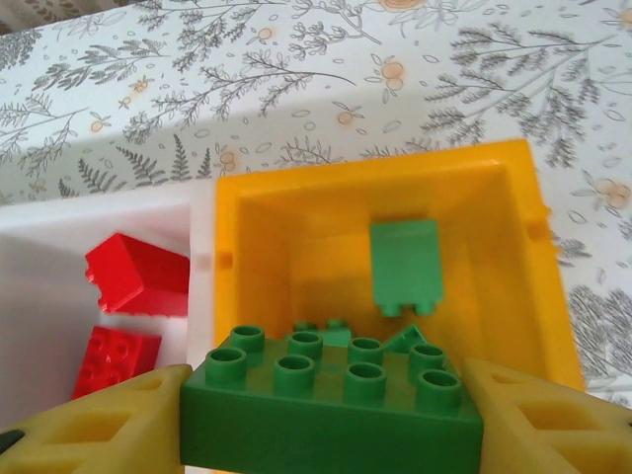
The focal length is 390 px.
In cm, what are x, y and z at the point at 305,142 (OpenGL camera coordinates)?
(-0.8, 5.8, -24.0)

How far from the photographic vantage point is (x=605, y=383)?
0.182 metres

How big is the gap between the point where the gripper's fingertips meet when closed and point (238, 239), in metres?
0.073

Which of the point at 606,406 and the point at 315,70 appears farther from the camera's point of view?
the point at 315,70

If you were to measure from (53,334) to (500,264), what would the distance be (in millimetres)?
221

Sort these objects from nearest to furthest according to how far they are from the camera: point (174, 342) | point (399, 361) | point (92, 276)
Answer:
point (399, 361), point (92, 276), point (174, 342)

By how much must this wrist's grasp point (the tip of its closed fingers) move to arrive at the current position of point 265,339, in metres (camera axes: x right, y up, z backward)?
(-0.016, 0.008, -0.012)

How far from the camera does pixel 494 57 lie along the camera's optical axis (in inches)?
9.11

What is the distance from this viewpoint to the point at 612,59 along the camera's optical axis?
21.8 centimetres

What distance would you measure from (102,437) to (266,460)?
0.103 ft

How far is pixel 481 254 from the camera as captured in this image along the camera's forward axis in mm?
179

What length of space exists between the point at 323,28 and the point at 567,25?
14.9cm

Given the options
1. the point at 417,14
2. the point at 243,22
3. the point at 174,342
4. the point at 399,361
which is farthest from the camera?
the point at 243,22

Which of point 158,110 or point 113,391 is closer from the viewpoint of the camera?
point 113,391

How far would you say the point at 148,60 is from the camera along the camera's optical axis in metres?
0.279

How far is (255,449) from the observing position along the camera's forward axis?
78 millimetres

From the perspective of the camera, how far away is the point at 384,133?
0.762 feet

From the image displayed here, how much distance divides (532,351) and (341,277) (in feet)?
0.341

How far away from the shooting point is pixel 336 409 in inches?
2.95

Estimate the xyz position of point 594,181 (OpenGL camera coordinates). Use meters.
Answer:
(0.148, 0.030, -0.204)

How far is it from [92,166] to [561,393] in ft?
0.954

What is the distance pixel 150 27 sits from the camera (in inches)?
11.26

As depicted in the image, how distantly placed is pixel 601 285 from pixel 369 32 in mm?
202

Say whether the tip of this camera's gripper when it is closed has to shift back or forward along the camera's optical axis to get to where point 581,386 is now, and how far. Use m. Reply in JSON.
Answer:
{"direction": "forward", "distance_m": 0.024}

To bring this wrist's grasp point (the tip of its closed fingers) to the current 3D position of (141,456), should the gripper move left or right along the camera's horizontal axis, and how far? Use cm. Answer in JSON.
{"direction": "left", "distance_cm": 3.3}

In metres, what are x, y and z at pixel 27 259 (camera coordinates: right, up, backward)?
(-0.144, -0.011, -0.188)

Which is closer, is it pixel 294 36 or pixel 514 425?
pixel 514 425
